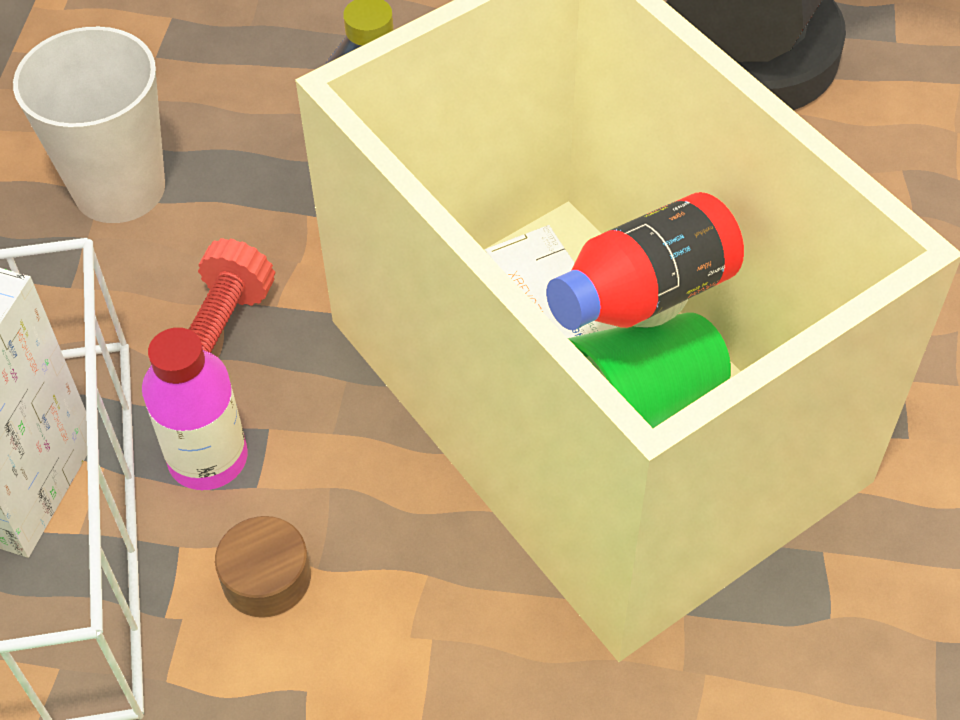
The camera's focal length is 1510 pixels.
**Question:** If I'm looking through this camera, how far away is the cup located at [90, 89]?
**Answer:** About 1040 millimetres

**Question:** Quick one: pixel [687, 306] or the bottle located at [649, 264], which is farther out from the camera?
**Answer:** Pixel [687, 306]

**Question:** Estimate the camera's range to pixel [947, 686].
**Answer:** About 849 millimetres

